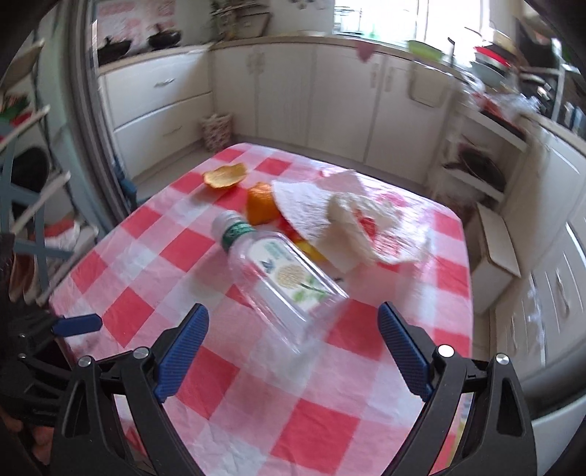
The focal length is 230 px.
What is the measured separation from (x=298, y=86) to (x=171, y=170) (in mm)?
913

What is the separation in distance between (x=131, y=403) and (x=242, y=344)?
147mm

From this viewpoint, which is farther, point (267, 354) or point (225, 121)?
point (225, 121)

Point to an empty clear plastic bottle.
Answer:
(278, 275)

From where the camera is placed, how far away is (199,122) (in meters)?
1.291

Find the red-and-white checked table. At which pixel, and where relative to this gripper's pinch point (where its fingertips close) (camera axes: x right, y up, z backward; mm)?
[315,432], offset (16, -110, -1)

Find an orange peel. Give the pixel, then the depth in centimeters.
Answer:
(225, 176), 34.0 centimeters

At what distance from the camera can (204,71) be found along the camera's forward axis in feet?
3.574

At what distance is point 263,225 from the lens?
289mm

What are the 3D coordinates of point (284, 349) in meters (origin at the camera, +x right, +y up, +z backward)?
(-0.008, -0.091, -0.183)

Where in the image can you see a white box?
[496, 253]

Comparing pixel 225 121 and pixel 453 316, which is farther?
pixel 225 121

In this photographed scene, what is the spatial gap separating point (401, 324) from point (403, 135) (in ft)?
3.851

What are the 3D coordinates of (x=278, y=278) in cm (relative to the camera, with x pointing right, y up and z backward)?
(-1.1, -2.5, -16.9)

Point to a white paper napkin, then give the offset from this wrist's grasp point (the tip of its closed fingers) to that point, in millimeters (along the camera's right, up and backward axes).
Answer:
[304, 209], offset (13, 83, -164)

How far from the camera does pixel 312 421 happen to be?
0.450 feet

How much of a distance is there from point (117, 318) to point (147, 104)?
49.90 inches

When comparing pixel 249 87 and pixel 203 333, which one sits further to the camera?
pixel 249 87

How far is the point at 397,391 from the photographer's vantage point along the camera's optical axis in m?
0.152

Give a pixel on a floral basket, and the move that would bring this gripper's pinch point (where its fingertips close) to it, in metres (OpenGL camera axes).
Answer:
[217, 131], offset (-0.492, 0.771, -1.138)

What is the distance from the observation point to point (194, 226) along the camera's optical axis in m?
0.282

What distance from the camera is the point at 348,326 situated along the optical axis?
201mm

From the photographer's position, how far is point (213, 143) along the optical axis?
1.327m
